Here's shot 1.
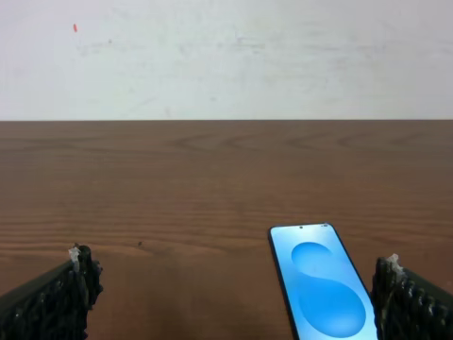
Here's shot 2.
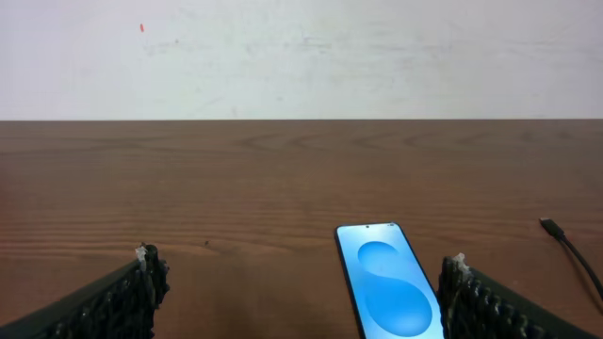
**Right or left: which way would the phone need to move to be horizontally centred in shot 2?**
left

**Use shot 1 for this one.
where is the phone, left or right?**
right

